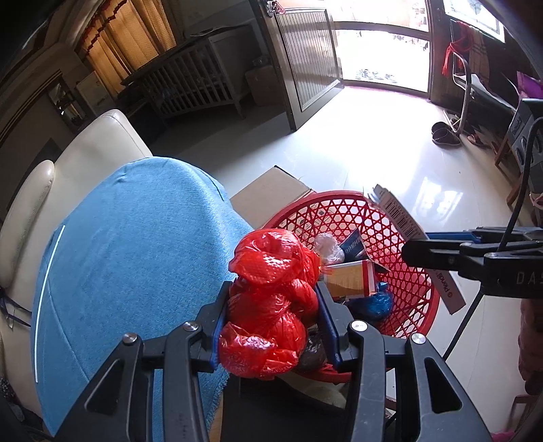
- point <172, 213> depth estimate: 27.6 centimeters
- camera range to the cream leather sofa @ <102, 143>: 54.5 centimeters
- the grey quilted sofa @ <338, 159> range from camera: not found
